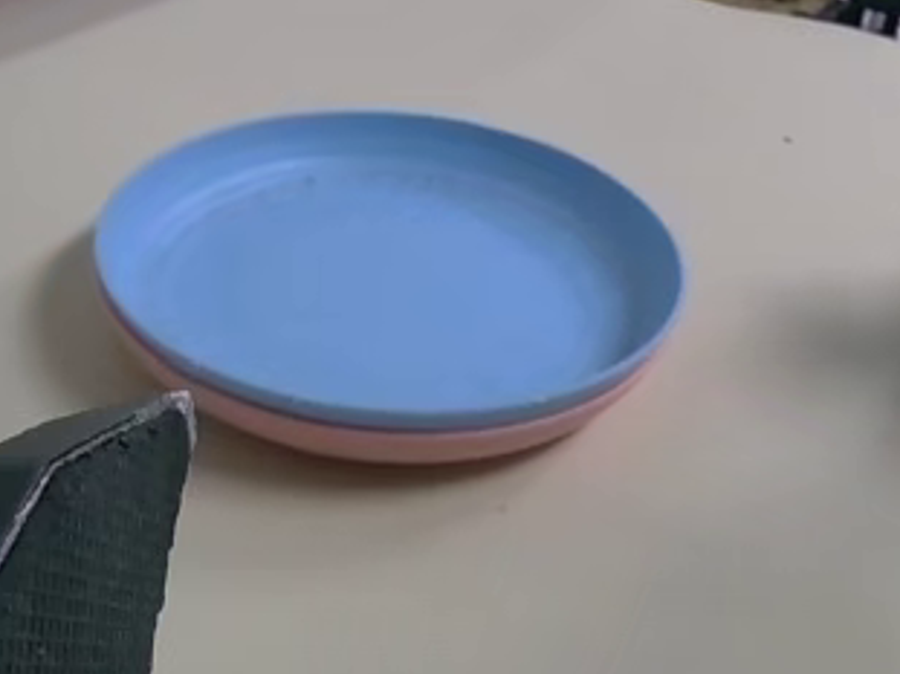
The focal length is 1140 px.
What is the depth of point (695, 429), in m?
0.35
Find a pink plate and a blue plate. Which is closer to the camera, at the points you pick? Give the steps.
Pink plate: pixel (340, 444), depth ≈ 30.4 cm
Blue plate: pixel (351, 270), depth ≈ 39.8 cm
Comparison: 30.4 < 39.8
Answer: pink plate
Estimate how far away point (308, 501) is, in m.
0.31
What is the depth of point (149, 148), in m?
0.47
